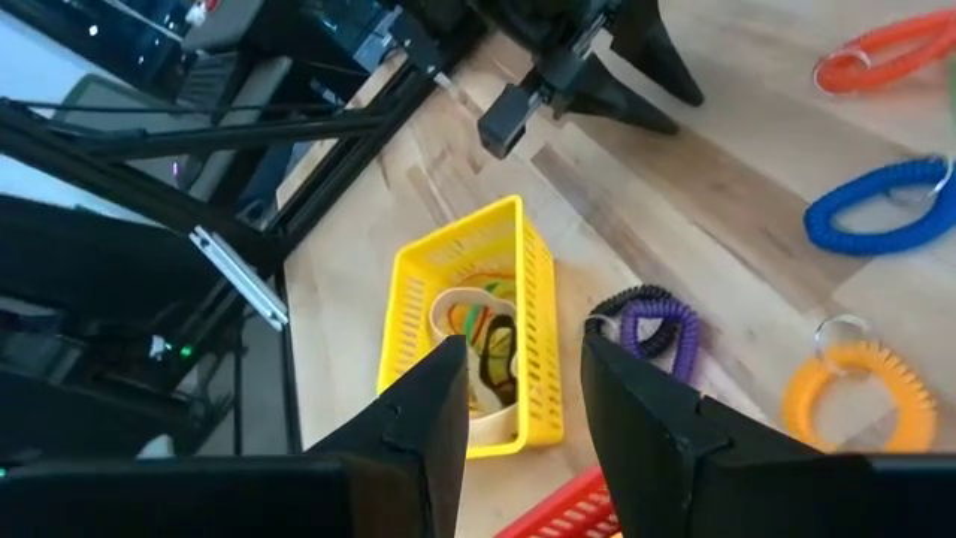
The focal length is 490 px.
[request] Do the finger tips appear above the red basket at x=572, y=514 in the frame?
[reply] Yes.
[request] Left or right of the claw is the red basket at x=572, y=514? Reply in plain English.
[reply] To bring the tool in line with the red basket at x=572, y=514, nudge it right.
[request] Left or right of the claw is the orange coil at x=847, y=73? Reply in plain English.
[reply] To bring the tool in line with the orange coil at x=847, y=73, nudge it right.
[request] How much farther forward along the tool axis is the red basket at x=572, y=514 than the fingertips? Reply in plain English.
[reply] For the fingertips to be even with the red basket at x=572, y=514, the arm must advance 6 centimeters.
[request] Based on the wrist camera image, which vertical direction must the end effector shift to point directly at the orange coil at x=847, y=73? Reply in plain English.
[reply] To point straight at the orange coil at x=847, y=73, the robot's hand shifts in its camera picture up.
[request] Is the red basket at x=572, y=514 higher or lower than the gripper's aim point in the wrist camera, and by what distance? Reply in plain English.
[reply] The gripper's vertical error to the red basket at x=572, y=514, expressed in its own frame, is 12 centimeters down.
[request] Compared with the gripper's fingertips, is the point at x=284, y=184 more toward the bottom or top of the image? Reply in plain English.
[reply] The point at x=284, y=184 is closer to the top edge than the gripper's fingertips.
